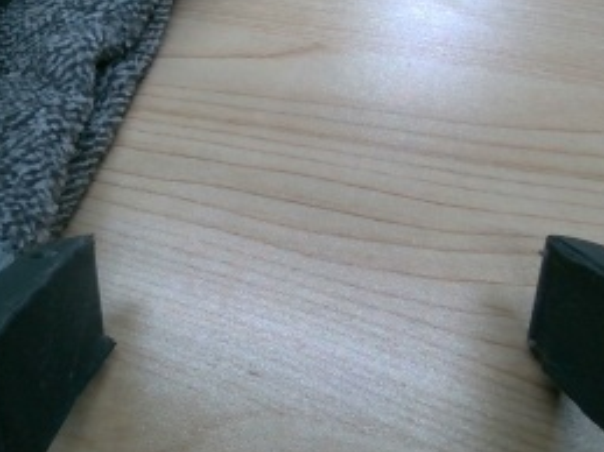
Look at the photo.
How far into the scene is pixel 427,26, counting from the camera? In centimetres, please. 14.6 cm
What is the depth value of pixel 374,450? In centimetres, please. 9.3 cm
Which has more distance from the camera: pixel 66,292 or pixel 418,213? pixel 418,213
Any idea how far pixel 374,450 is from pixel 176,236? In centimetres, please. 5.9 cm
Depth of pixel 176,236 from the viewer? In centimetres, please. 11.1 cm
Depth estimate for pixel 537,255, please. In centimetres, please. 11.3 cm
